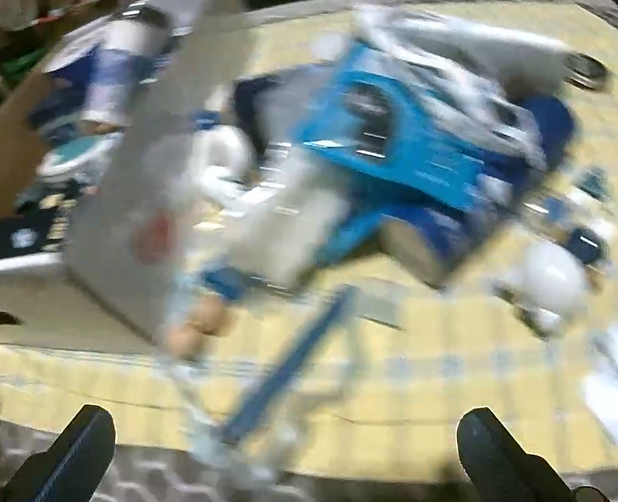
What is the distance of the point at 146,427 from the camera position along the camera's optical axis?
0.223 m

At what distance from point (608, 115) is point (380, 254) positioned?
10.40 inches

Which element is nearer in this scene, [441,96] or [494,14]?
[441,96]

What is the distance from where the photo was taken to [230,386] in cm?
22.9

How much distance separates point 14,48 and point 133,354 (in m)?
1.823

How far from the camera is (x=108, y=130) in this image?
407 millimetres

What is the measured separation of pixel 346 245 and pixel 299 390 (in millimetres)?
88

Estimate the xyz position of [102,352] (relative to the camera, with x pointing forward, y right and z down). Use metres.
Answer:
(0.258, -0.143, 0.068)

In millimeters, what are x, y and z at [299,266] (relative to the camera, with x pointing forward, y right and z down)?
(239, -5, 9)

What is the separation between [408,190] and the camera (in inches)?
8.67

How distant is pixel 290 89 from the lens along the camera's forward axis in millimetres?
264

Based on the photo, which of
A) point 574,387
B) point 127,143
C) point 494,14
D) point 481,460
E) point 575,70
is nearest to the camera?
point 481,460

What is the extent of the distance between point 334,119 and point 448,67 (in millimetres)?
77

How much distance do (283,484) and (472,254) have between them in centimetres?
17.3

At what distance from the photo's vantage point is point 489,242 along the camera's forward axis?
249 mm

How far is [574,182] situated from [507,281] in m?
0.119

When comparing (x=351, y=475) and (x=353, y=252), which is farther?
(x=353, y=252)

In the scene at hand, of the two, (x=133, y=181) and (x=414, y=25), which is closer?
(x=133, y=181)

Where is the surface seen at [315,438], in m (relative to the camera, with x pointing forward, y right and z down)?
(0.202, 0.004, 0.097)

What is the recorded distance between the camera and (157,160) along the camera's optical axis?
25.4cm

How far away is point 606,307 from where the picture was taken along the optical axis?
204mm

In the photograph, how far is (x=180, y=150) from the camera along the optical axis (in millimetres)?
287

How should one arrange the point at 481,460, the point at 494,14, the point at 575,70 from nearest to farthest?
the point at 481,460 → the point at 575,70 → the point at 494,14
